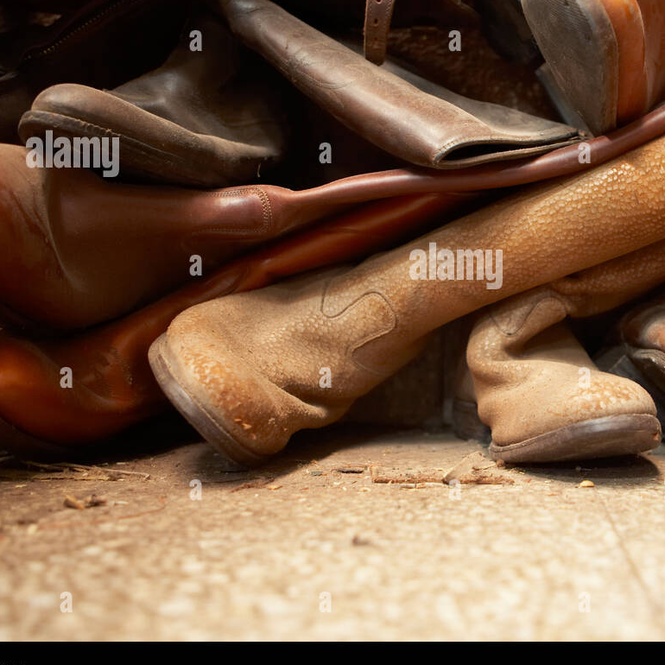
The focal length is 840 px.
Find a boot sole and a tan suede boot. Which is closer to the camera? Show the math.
Boot sole: at (149, 158), depth ≈ 42.4 cm
Tan suede boot: at (497, 255), depth ≈ 46.6 cm
Comparison: 42.4 < 46.6
Answer: boot sole
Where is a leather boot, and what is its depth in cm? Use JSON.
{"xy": [153, 218], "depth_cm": 44.1}
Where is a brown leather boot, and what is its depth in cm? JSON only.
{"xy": [120, 345], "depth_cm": 45.7}
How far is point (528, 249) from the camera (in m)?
0.46
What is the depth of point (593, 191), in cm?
45.3
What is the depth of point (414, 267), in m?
0.47
